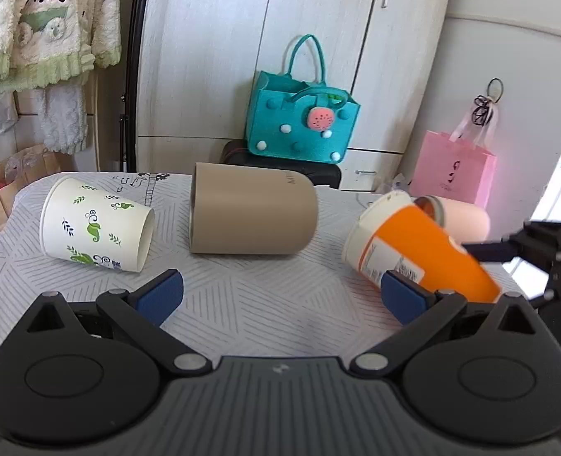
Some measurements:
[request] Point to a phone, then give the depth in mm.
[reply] Not visible
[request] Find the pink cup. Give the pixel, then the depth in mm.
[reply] (461, 216), 322mm
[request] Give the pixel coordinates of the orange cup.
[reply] (412, 251)
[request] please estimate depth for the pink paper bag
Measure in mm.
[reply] 868
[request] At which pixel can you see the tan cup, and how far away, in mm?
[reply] (252, 216), 231mm
